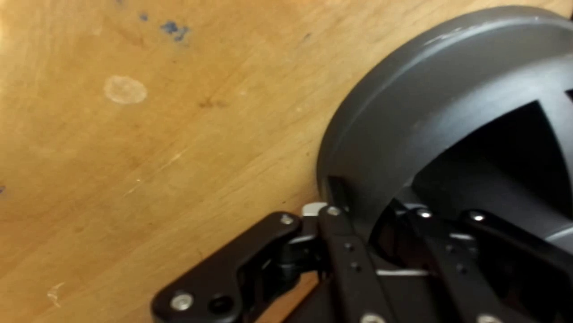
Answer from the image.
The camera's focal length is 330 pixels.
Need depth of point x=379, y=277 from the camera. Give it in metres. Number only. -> 0.092
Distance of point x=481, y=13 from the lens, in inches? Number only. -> 5.8
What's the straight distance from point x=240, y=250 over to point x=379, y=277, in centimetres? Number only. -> 4.2
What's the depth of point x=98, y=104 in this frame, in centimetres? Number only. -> 14.9
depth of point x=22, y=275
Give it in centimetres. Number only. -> 21.2
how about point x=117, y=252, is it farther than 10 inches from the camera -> no
